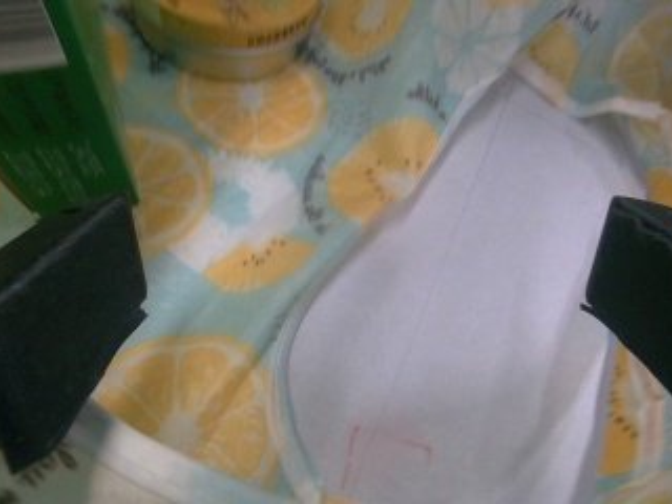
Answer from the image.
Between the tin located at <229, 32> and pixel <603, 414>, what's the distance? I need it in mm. 176 mm
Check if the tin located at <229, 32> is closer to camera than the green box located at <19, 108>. no
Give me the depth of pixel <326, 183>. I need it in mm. 151 mm
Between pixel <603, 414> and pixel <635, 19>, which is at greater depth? pixel <635, 19>
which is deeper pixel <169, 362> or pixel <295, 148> pixel <295, 148>
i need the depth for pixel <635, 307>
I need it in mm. 77 mm
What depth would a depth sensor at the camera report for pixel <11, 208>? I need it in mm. 129 mm
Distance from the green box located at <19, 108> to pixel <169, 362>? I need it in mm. 69 mm
